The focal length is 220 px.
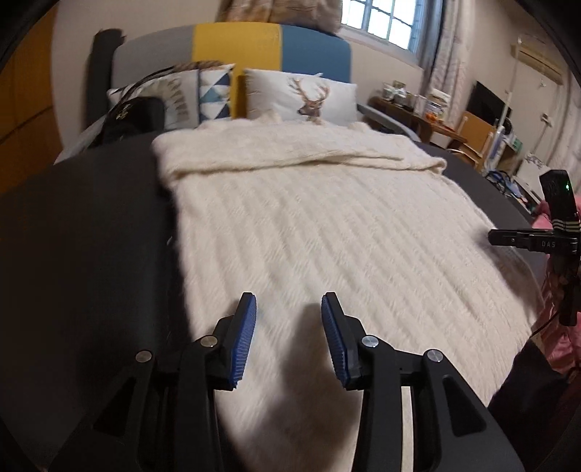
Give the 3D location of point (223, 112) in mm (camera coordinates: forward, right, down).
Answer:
(698, -231, -480)

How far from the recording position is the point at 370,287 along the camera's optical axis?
0.15 metres

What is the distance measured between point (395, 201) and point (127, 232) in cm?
29.4

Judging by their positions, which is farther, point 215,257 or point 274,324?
point 215,257

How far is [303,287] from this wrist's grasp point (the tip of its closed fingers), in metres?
0.02

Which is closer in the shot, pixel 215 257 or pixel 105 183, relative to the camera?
pixel 215 257

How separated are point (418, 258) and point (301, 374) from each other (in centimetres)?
14.9

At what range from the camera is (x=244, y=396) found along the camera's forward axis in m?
0.09

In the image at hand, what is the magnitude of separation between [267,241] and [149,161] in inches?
9.76

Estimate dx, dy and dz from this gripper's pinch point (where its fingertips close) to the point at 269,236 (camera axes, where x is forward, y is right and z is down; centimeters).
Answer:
(4.2, -1.2, -3.9)

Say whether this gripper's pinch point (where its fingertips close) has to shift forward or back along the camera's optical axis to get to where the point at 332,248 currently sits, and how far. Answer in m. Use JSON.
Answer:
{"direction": "forward", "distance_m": 0.042}

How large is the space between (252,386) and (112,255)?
157 mm

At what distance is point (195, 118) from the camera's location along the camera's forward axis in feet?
2.14

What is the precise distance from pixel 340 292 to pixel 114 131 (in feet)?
2.75

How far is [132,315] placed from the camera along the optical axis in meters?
0.12

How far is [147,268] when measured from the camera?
0.15 m

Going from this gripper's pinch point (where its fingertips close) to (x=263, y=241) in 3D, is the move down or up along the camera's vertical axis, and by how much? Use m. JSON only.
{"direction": "up", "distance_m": 0.035}

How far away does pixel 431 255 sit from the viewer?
0.18 metres

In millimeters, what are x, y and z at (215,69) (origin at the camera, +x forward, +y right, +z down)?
(595, -256, -623)

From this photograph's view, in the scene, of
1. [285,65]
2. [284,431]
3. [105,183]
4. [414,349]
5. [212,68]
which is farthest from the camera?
[285,65]

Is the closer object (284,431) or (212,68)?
(284,431)

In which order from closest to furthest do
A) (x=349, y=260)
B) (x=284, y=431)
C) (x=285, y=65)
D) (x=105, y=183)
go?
(x=284, y=431) < (x=349, y=260) < (x=105, y=183) < (x=285, y=65)

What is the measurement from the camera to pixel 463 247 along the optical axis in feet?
0.67

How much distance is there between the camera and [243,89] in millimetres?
734

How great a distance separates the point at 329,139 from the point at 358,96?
4.046 ft

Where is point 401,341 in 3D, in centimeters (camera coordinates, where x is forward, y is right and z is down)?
(12.1, 7.6, 6.5)

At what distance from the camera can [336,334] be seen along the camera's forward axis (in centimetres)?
8.7
